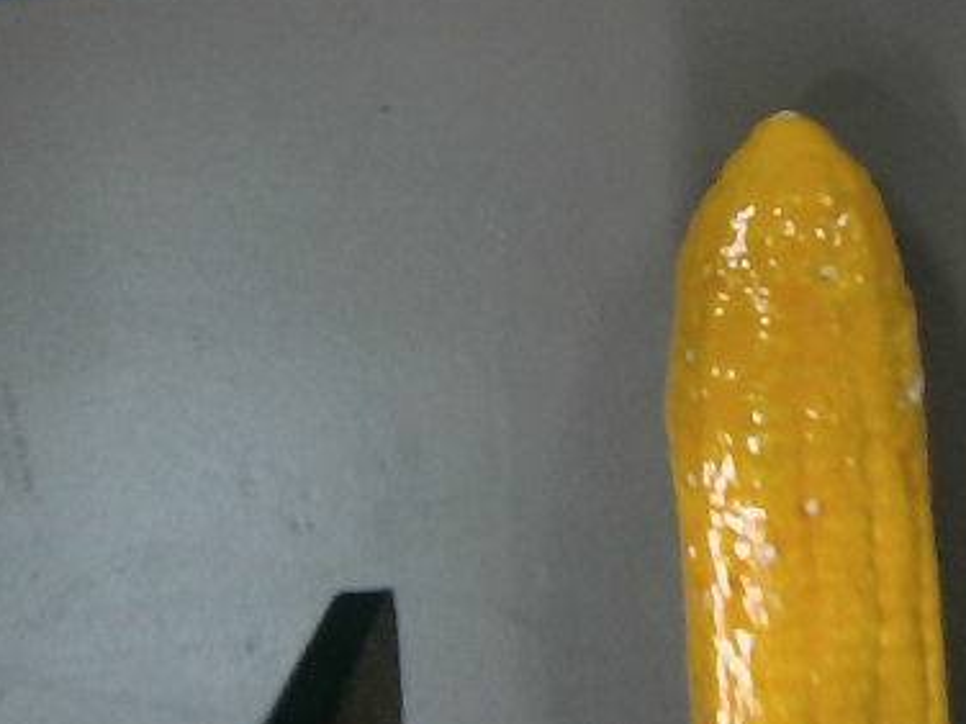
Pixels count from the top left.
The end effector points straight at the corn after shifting 0.9cm to the right and 2.7cm up.
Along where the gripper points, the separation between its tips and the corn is 1.6cm.
